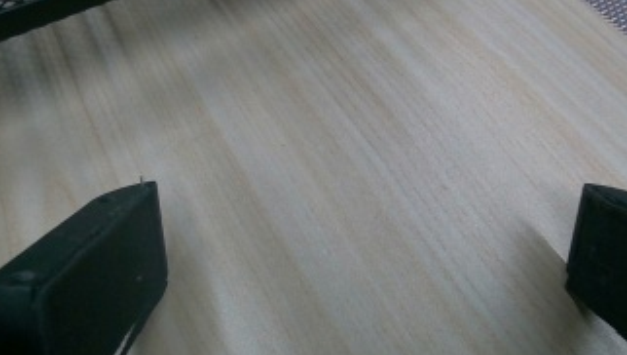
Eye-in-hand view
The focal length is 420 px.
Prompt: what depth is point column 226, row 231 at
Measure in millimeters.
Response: 115

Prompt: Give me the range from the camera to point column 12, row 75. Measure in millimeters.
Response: 141

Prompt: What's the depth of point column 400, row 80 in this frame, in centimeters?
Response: 13.3

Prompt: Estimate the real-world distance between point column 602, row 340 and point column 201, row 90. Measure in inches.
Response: 5.1

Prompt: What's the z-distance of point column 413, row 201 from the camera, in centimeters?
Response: 11.6

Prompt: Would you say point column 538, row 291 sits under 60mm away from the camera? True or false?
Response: False.

